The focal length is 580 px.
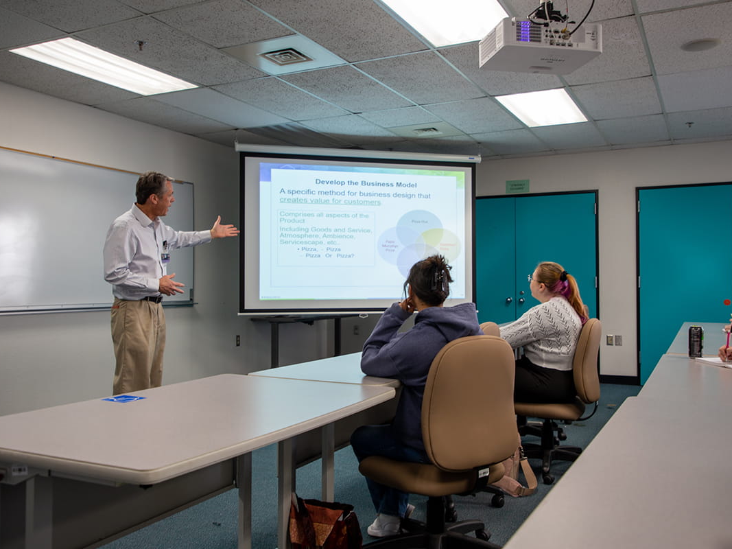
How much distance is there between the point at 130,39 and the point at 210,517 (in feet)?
8.42

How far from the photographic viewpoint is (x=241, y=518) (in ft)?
5.27

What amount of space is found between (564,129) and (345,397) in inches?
170

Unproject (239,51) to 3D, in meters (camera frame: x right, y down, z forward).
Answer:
(-0.75, -1.32, 3.43)

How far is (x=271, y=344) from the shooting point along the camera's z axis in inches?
225

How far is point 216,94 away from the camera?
4.21 m

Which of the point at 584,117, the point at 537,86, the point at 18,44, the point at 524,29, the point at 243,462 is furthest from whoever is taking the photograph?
the point at 584,117

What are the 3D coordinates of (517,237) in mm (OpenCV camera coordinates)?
(1715, -415, 6473)

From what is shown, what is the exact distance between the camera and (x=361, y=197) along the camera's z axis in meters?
5.19

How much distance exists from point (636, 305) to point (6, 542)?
233 inches

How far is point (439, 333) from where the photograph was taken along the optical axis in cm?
193

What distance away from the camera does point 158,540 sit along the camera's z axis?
2374 mm

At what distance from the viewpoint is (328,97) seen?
171 inches

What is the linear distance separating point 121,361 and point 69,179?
188cm

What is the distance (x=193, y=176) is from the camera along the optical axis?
5339 mm

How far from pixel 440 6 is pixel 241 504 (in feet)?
8.21

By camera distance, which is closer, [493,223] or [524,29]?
[524,29]

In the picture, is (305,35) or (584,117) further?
(584,117)

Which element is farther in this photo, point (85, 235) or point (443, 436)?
point (85, 235)

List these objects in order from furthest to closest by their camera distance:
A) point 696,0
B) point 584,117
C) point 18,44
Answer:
1. point 584,117
2. point 18,44
3. point 696,0

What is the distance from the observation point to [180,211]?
5.11 meters

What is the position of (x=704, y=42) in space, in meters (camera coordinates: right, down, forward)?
(1.94, -1.33, 3.25)

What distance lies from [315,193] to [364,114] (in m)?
0.80
